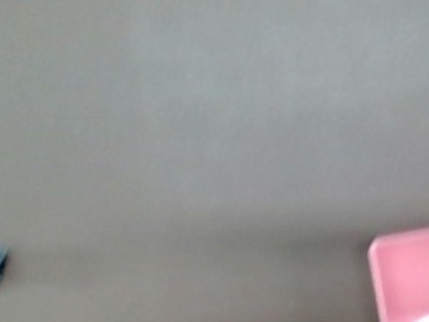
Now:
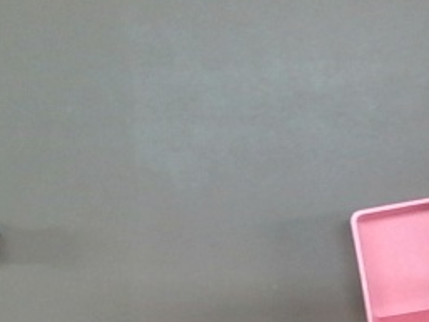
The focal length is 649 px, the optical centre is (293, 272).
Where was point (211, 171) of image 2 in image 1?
[225, 191]
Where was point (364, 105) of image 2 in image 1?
[383, 123]
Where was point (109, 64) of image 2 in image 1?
[118, 81]
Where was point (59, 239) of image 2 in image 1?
[71, 260]
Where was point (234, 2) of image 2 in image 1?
[247, 15]
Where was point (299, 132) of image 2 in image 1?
[316, 151]
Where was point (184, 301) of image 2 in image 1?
[199, 321]
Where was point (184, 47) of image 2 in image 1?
[195, 63]
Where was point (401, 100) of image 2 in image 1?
[422, 118]
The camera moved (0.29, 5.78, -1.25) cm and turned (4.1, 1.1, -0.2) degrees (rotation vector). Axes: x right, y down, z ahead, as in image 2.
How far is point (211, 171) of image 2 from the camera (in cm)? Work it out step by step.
Match in image 1: (225, 191)
Lens distortion: small
With the camera's turn undone = (225, 191) rotated by (-4.1, -1.1, 0.2) degrees = (213, 237)
Disparity in y = 237 - 171 = 66 px
Pixels from centre = 237 - 272 = -35 px
Depth = (focal length * move down - pixels from centre * move ahead) / disparity = (649 * 5.78 - (-35) * (-1.25)) / 66 = (3751.22 - 43.75) / 66 = 3707.47 / 66 = 56.2 cm
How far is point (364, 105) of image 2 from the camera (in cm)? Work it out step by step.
Match in image 1: (383, 123)
Lens distortion: small
With the camera's turn undone = (383, 123) rotated by (-4.1, -1.1, 0.2) degrees = (370, 172)
Disparity in y = 172 - 105 = 67 px
Pixels from centre = 172 - 272 = -100 px
Depth = (focal length * move down - pixels from centre * move ahead) / disparity = (649 * 5.78 - (-100) * (-1.25)) / 67 = (3751.22 - 125) / 67 = 3626.22 / 67 = 54.1 cm
